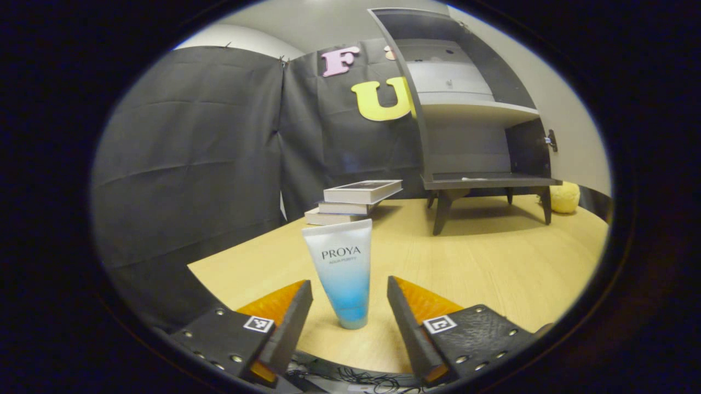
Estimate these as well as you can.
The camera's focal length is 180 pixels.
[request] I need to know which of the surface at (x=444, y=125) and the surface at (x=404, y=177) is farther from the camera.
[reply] The surface at (x=404, y=177)
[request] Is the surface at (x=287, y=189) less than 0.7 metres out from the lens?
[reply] No
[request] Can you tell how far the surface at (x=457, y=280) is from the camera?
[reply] 0.206 metres
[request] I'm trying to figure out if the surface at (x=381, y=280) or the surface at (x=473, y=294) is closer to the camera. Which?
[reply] The surface at (x=473, y=294)
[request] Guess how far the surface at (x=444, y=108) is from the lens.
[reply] 0.300 metres
